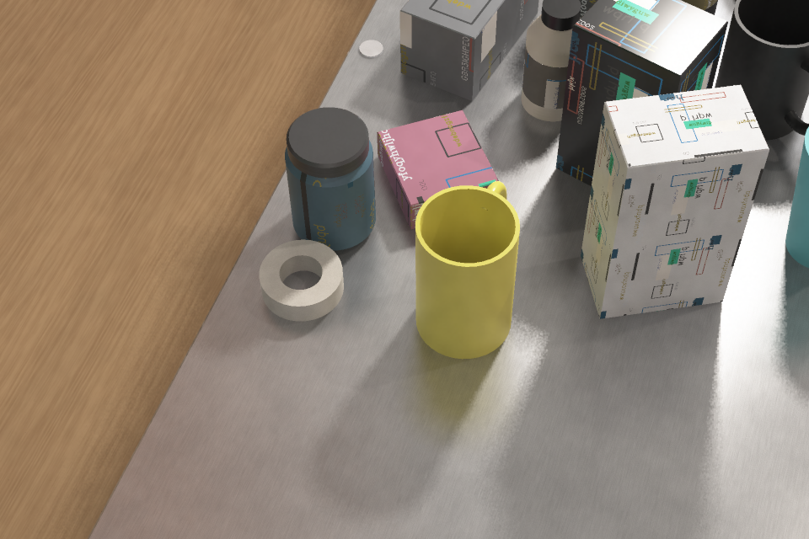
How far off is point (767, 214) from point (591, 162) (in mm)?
143

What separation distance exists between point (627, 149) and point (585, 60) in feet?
0.433

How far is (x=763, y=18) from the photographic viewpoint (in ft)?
3.527

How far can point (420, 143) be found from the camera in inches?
41.24

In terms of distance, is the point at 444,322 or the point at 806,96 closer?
the point at 444,322

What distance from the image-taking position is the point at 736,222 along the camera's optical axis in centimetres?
91.2

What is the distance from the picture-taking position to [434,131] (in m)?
1.055

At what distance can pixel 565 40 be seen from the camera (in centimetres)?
103.8

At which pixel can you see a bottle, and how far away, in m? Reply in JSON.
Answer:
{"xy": [549, 59], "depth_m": 1.047}

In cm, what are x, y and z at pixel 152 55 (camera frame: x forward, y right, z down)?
(223.6, -42.3, -36.0)

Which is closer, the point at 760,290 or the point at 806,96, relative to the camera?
the point at 760,290

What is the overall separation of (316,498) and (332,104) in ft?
1.203

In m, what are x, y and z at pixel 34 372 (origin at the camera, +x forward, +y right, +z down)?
(1.858, -0.516, 0.144)

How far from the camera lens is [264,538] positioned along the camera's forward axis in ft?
2.879

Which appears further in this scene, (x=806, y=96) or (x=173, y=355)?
(x=173, y=355)

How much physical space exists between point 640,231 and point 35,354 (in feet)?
3.923

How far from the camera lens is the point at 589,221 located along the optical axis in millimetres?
971

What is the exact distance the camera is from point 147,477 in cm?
90.6
